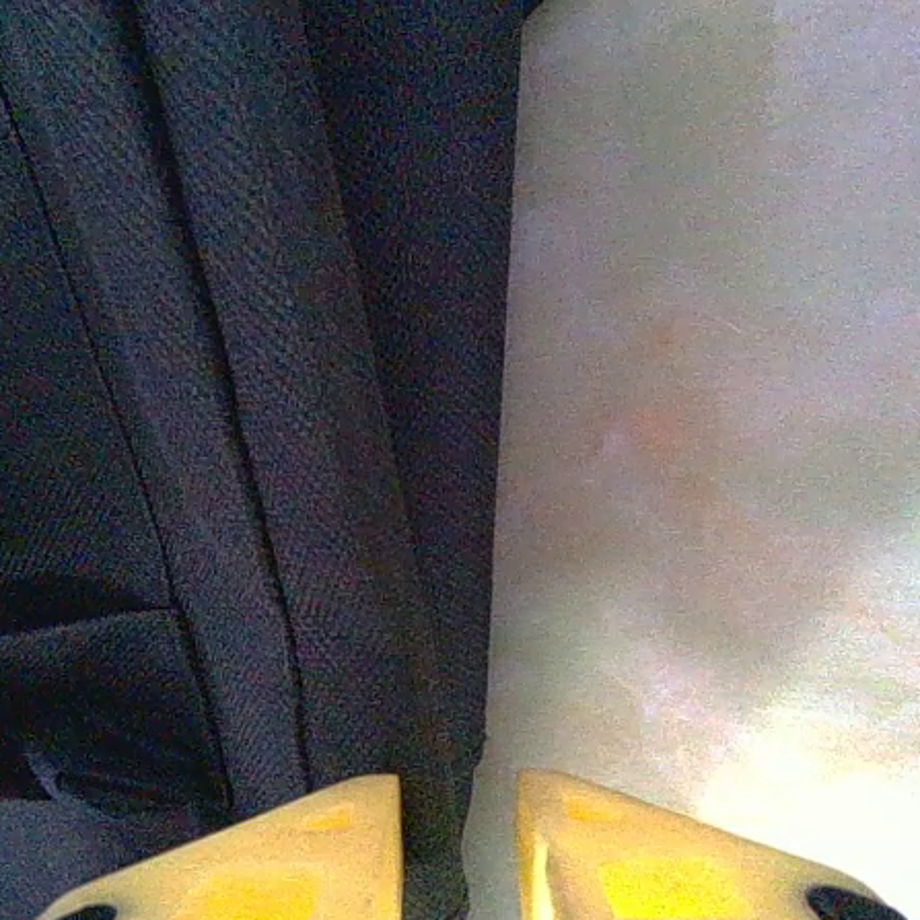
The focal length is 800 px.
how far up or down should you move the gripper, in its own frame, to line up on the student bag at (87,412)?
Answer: It's 2.1 centimeters up in the gripper's frame.
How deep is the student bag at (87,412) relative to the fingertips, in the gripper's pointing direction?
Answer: 8.0 centimeters or so.
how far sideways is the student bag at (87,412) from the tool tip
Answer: 7.2 centimeters to the left, approximately.
